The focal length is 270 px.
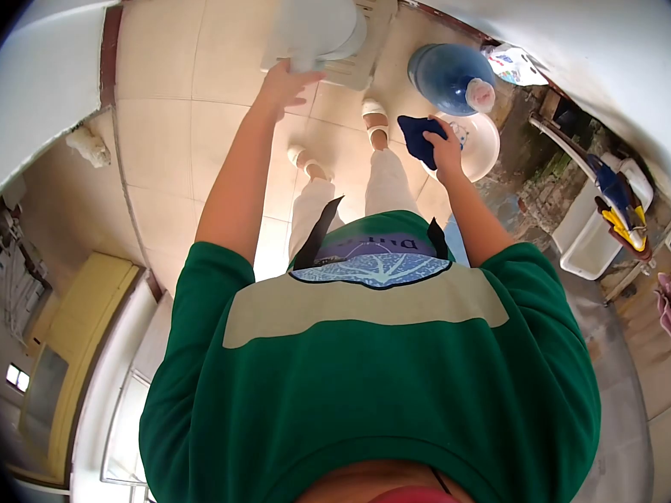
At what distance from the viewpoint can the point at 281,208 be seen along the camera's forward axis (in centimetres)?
131.4

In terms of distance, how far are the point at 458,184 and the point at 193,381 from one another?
1.453 feet

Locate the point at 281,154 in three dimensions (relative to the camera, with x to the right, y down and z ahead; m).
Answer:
(-0.264, -0.470, 1.208)

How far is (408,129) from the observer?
1.617ft

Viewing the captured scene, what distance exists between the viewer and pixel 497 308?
0.627 ft

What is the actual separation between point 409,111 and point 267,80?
78.7cm

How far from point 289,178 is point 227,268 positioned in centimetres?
107.8

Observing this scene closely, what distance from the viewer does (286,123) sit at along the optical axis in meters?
1.107

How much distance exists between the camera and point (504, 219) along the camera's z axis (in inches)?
48.97

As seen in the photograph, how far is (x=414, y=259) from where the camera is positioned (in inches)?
9.55

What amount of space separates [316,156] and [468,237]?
36.35 inches

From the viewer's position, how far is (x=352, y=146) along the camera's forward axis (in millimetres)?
1066

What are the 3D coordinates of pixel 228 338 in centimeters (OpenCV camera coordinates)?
(-9.3, 7.5, 20.6)

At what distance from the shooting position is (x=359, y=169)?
1.099m

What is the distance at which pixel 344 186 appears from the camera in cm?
115.9

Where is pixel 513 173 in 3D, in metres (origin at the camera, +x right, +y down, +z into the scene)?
(0.857, -0.384, 1.029)

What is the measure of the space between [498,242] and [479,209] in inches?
2.33
